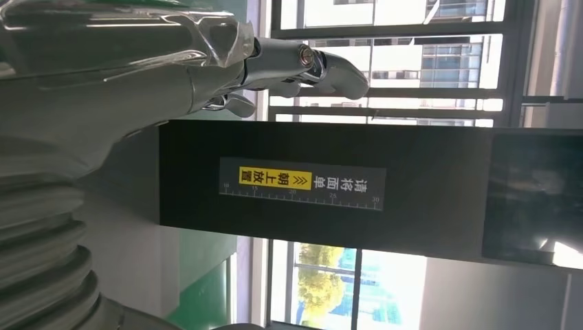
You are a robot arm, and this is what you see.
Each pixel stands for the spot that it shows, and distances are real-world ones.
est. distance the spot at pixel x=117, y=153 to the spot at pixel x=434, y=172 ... 348 millimeters
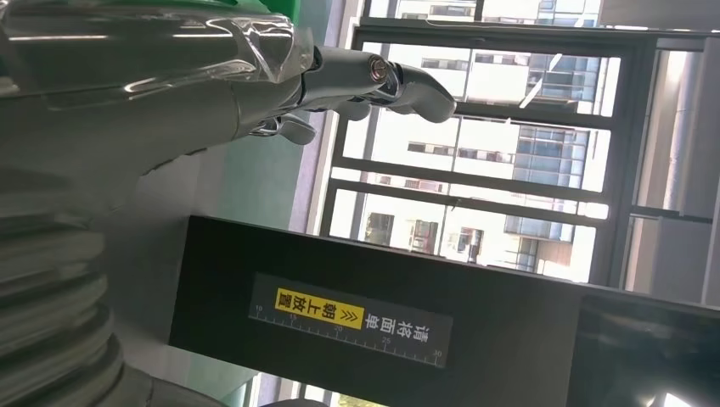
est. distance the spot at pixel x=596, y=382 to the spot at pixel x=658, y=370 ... 50 millimeters
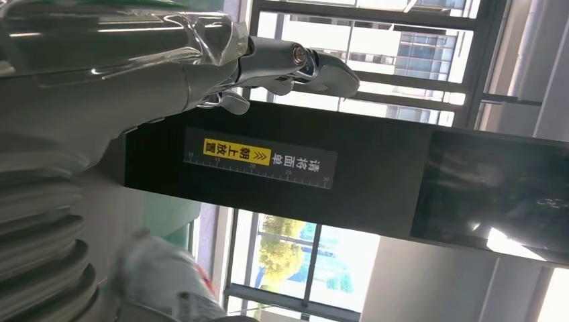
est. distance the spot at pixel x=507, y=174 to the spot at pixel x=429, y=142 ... 99 millimeters
